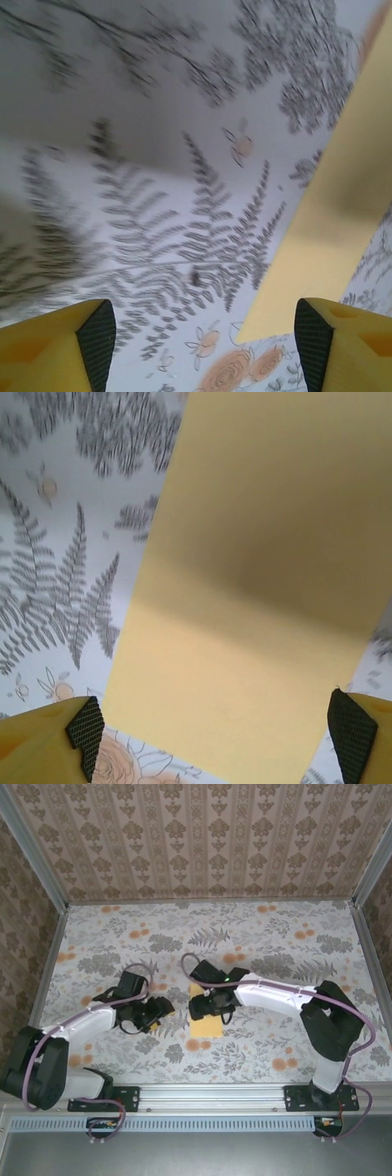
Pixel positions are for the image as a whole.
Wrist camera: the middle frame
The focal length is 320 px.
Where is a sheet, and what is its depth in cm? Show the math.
Pixel: (276, 555)
Endpoints: (161, 496), (385, 604)
Apparent size = sqrt((385 - 161)^2 + (604 - 496)^2) = 249 px
Actual size: about 10.0 cm
Depth = focal length * actual size / apparent size = 320 * 10.0 / 249 = 12.9 cm
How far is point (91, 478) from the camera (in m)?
0.137
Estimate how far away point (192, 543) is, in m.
0.134
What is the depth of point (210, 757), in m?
0.152
